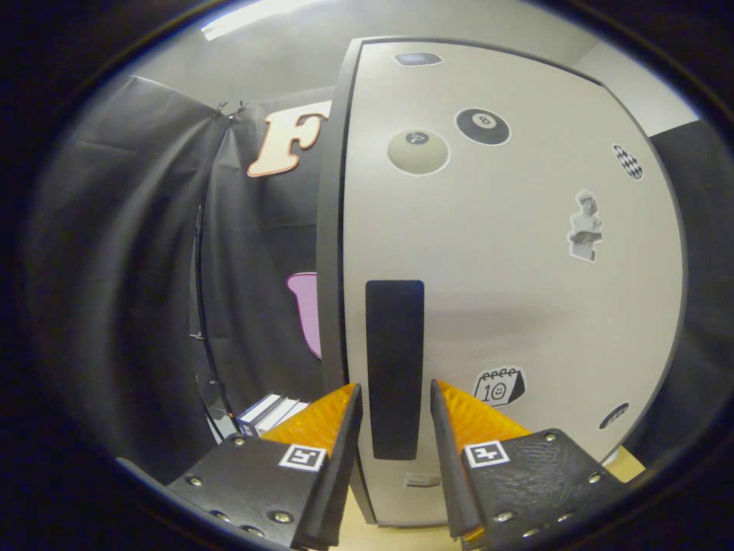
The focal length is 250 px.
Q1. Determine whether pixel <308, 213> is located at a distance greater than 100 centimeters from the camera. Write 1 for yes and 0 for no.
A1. 0

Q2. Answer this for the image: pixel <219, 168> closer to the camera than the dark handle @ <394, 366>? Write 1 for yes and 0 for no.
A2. 0

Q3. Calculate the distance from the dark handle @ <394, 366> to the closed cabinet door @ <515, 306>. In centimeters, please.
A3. About 8.9 centimeters.

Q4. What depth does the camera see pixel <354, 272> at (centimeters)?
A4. About 15.3 centimeters.

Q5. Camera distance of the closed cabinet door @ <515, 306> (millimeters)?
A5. About 138 millimeters.

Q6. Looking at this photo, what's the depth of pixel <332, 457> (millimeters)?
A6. About 63 millimeters.

